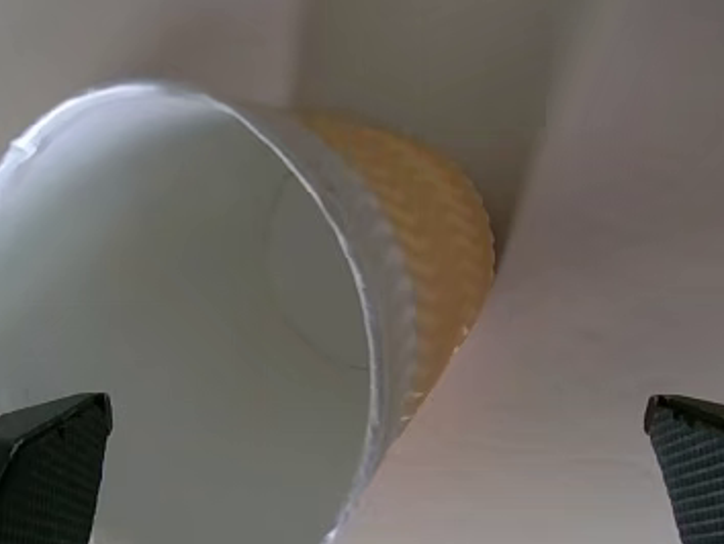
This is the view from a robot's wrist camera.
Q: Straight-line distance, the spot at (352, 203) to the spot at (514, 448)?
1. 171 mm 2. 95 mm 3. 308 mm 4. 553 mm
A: 2.
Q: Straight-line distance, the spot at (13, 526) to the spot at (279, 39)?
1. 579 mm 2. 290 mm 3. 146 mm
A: 3.
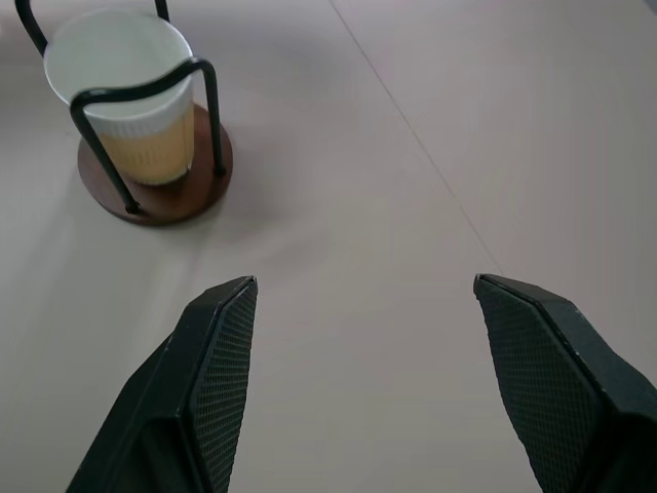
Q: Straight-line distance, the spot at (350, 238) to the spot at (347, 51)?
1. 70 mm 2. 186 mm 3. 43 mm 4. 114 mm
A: 2.
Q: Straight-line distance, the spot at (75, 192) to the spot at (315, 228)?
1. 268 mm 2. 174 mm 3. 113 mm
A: 2.
